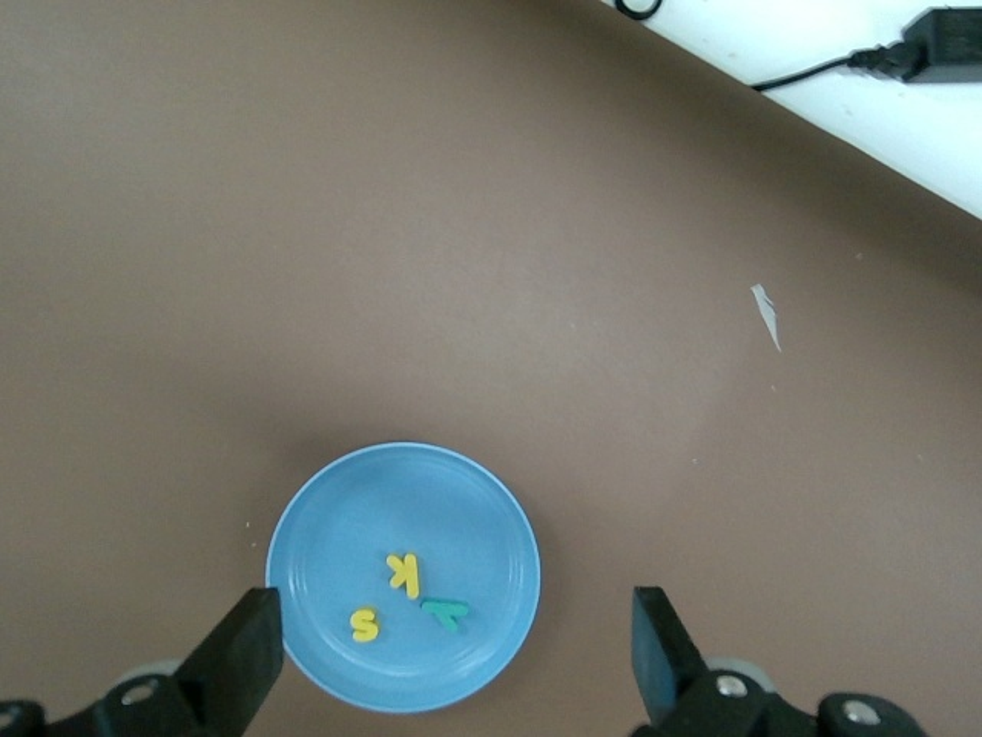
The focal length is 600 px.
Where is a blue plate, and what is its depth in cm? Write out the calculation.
Position in the image: (393, 498)
Opposite edges: (368, 449), (443, 705)
Apparent span = sqrt((443 - 368)^2 + (705 - 449)^2) = 267 px
True span: about 19.7 cm
Depth = focal length * true span / apparent span = 600 * 19.7 / 267 = 44.3 cm
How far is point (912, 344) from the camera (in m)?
0.474
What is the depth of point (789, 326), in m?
0.469
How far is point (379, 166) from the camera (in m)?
0.452
